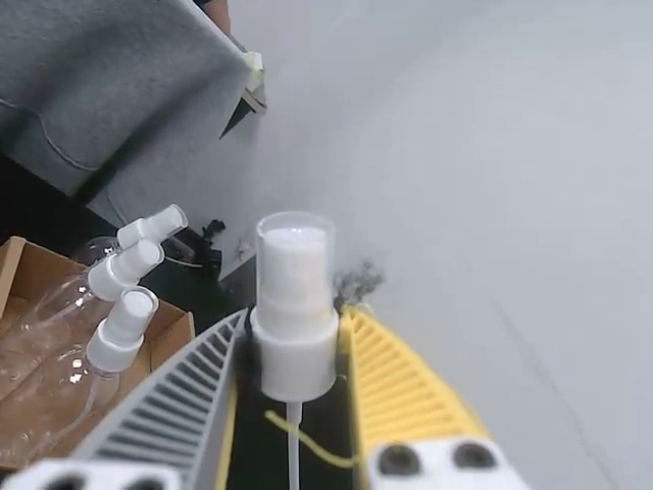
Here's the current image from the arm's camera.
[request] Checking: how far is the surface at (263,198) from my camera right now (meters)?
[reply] 1.686
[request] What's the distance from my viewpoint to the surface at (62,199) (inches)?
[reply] 18.0
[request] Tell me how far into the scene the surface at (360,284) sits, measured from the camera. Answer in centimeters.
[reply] 115.2
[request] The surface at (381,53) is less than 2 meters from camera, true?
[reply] Yes.
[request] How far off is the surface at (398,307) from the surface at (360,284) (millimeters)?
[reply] 144
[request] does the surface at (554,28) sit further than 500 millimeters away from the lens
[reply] Yes.
